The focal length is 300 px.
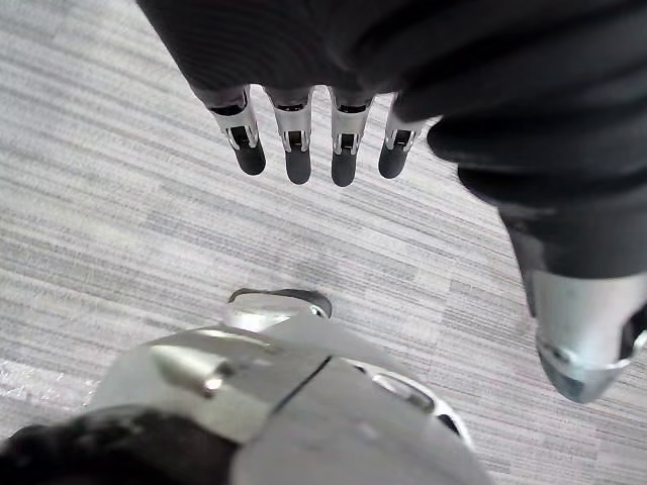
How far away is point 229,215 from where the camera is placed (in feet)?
1.768

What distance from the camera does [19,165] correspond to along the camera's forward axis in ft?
1.573

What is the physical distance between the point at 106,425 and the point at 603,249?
6.41 inches

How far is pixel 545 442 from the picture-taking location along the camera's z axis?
2.181 feet

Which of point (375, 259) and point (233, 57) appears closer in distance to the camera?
point (233, 57)

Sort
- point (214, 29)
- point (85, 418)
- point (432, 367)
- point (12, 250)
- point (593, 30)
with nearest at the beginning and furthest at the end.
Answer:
point (593, 30) → point (214, 29) → point (85, 418) → point (12, 250) → point (432, 367)

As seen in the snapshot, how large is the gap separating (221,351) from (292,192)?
0.430 metres

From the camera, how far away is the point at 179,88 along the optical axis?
528 mm

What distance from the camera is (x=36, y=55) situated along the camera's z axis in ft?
1.614

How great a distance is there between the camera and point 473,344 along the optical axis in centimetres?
63.6

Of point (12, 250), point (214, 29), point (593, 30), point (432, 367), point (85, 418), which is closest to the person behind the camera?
point (593, 30)

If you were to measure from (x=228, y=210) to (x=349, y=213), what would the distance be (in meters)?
0.219

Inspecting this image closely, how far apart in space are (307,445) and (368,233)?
1.630ft

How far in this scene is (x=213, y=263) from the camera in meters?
0.532

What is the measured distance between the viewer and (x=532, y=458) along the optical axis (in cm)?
65.5

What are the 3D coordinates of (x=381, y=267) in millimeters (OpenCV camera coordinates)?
(95, 30, 601)

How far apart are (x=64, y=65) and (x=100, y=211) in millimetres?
251

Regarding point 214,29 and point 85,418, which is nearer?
point 214,29

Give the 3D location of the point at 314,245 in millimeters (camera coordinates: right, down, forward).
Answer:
(-34, -13, 574)

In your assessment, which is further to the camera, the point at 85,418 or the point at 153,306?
the point at 153,306

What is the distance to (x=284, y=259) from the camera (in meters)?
0.561

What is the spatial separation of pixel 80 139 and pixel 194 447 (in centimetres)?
58.7

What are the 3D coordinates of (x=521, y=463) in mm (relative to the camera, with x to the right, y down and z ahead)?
(395, 446, 648)
